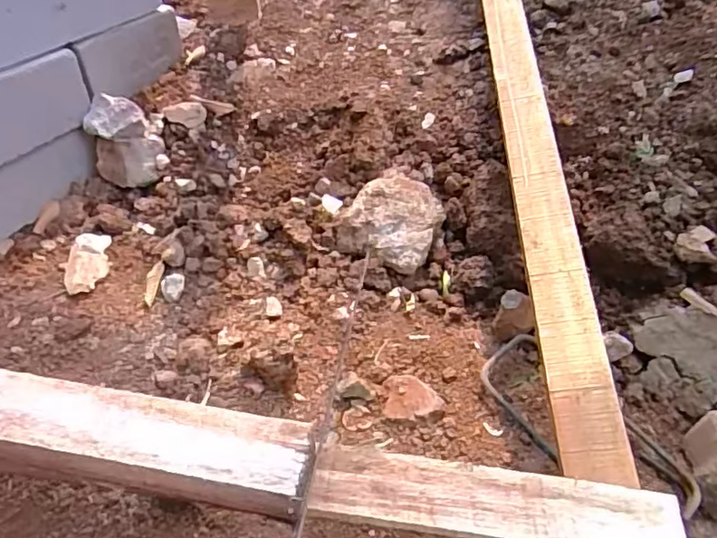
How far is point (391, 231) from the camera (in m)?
0.692
